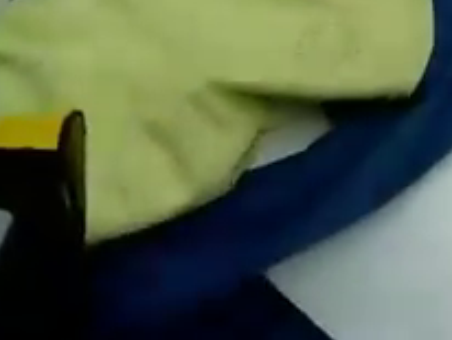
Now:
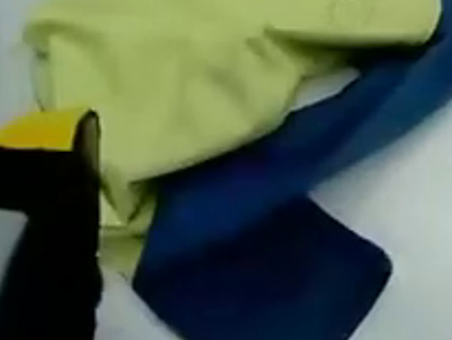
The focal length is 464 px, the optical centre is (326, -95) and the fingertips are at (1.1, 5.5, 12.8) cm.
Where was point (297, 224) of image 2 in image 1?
[249, 307]
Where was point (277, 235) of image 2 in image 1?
[226, 318]
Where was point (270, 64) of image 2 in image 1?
[229, 111]
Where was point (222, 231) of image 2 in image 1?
[166, 304]
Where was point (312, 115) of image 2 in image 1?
[273, 175]
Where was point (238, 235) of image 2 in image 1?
[183, 310]
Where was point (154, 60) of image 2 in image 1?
[102, 100]
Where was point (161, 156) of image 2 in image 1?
[100, 216]
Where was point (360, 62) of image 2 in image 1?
[334, 111]
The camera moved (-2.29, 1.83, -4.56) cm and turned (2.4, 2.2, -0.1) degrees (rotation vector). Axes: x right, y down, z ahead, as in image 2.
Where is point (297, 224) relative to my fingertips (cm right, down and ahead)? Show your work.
Same point in image 1: (249, 307)
Lens distortion: too large to triangulate
Depth ≈ 16.7 cm
Right of the camera ≈ -1.3 cm
Down from the camera ≈ 13.9 cm
Offset = (right, down, depth) − fingertips = (-1.3, 13.9, 16.7) − (1.1, 5.5, 12.8) = (-2.4, 8.4, 3.9) cm
Between the fingers? no
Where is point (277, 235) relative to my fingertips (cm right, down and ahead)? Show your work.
Same point in image 1: (226, 318)
Lens distortion: too large to triangulate
Depth ≈ 16.1 cm
Right of the camera ≈ -2.1 cm
Down from the camera ≈ 14.1 cm
Offset = (right, down, depth) − fingertips = (-2.1, 14.1, 16.1) − (1.1, 5.5, 12.8) = (-3.2, 8.6, 3.3) cm
Between the fingers? no
